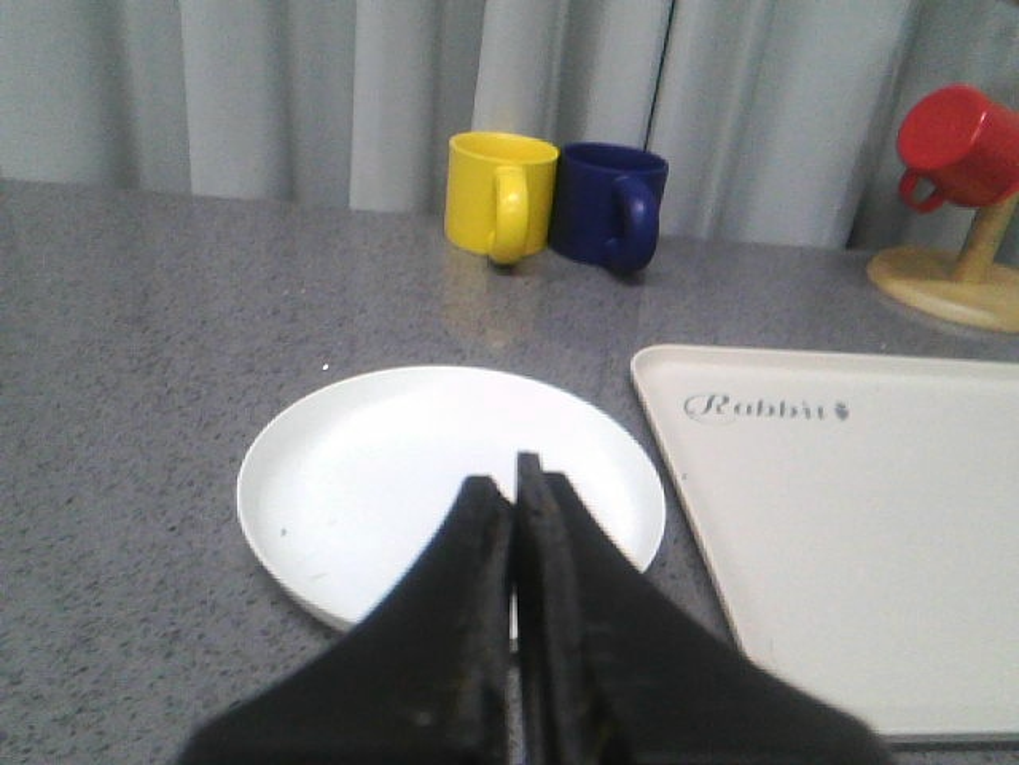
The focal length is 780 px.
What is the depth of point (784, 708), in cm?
6.0
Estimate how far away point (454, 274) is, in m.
0.582
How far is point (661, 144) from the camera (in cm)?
66.4
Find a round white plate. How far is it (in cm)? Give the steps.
Position in the image: (347, 482)
Endpoints: (241, 524), (637, 445)
Size in pixels = sqrt((637 - 241)^2 + (524 - 445)^2) = 404 px
Real size: about 18.2 cm
Depth = focal length * real size / size in pixels = 780 * 18.2 / 404 = 35.1 cm
